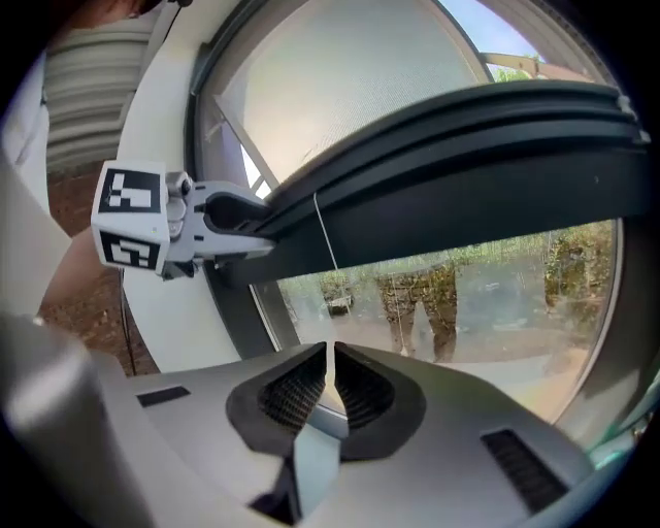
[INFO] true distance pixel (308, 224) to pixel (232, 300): 16.4 inches
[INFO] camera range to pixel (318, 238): 7.5 inches
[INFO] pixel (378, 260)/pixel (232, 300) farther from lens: pixel (232, 300)
